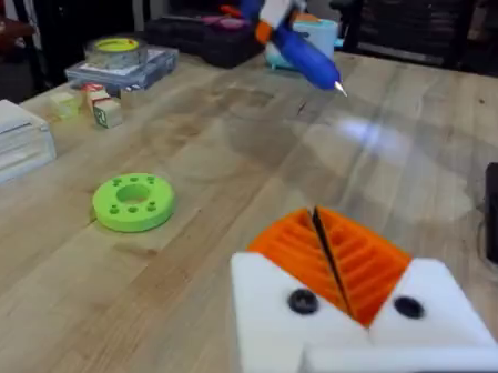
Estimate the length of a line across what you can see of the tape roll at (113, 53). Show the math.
Physical span ≈ 10.7 cm
Edges: (85, 53), (146, 53)
Span in pixels = 146 - 85 = 61 px
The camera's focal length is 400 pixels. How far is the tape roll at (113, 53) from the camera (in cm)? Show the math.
Depth = focal length * physical span / span in pixels = 400 * 10.7 / 61 = 70.2 cm
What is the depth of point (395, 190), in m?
0.49
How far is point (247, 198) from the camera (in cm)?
47.5
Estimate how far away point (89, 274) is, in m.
0.38
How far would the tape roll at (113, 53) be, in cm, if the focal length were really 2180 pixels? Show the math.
Depth = focal length * physical span / span in pixels = 2180 * 10.7 / 61 = 382.4 cm
